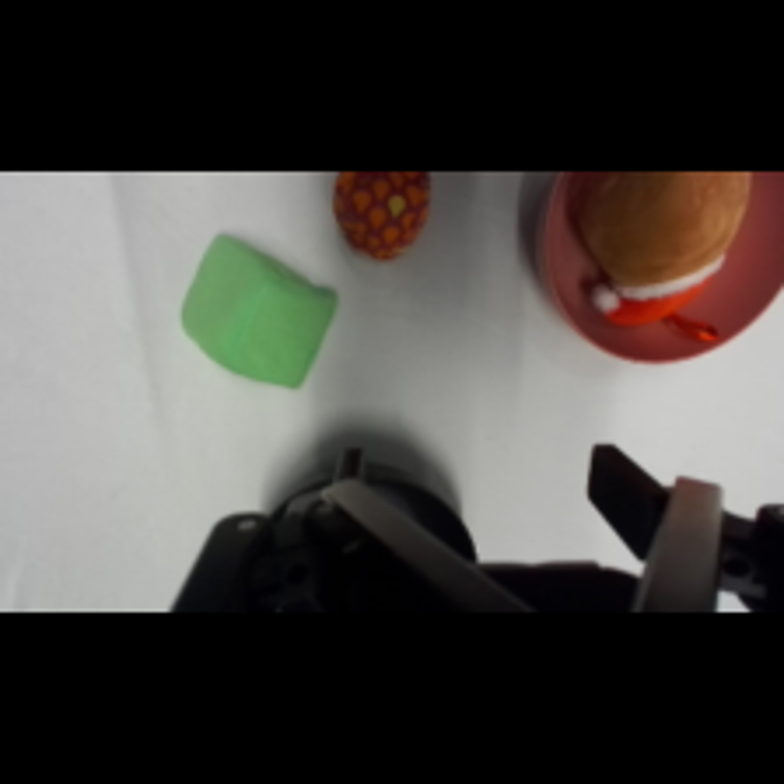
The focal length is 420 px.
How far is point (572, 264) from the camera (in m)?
0.326
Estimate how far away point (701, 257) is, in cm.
26.4
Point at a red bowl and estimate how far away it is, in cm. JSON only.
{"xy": [596, 313], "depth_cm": 32.6}
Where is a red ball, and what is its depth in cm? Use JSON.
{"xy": [383, 208], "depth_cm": 26.3}
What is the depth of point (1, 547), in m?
0.363
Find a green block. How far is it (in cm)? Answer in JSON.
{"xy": [260, 309], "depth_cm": 28.5}
